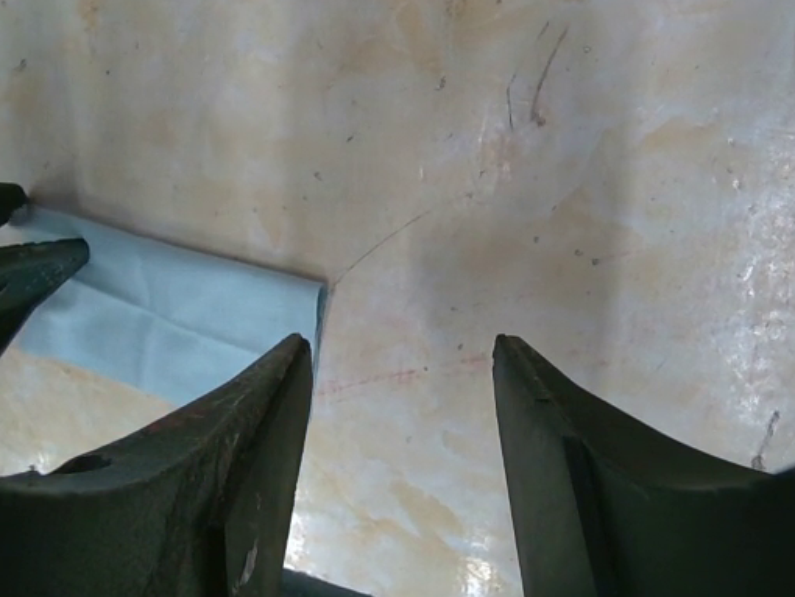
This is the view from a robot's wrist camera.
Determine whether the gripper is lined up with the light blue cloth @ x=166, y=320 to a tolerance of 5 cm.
nope
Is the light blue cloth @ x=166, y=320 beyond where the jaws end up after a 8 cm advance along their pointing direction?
nope
